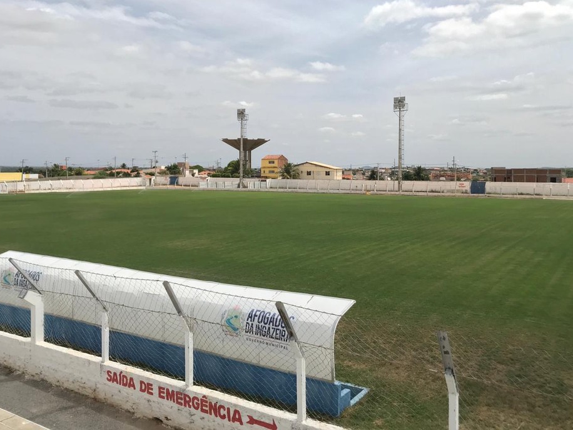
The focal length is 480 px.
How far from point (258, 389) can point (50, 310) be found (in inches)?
166

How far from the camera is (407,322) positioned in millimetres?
9529

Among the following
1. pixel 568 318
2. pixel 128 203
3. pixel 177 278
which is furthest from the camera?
pixel 128 203

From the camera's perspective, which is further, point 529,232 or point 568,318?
point 529,232

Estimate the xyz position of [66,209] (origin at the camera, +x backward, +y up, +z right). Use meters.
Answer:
(-39.13, 0.45, -17.70)

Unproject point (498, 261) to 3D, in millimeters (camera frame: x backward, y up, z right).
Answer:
(-15784, -1545, 6970)

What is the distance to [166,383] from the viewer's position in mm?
6190

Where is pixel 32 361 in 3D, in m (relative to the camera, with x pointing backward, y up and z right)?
(-7.63, -2.30, -3.99)

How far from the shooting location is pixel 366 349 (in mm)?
8254

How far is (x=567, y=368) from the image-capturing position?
747cm

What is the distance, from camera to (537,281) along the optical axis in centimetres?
1290

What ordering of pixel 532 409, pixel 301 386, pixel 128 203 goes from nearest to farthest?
1. pixel 301 386
2. pixel 532 409
3. pixel 128 203

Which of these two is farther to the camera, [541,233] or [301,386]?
[541,233]

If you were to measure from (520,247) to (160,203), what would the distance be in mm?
35996

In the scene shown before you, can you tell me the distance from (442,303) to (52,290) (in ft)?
26.2

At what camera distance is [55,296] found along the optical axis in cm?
821

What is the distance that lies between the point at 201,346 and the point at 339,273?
25.9 ft

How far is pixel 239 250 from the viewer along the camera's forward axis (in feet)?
60.1

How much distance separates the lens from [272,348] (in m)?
5.90

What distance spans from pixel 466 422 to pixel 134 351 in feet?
15.8

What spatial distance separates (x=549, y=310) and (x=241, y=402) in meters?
7.79

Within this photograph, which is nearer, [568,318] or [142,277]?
[142,277]

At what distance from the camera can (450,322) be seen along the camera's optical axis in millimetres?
9540
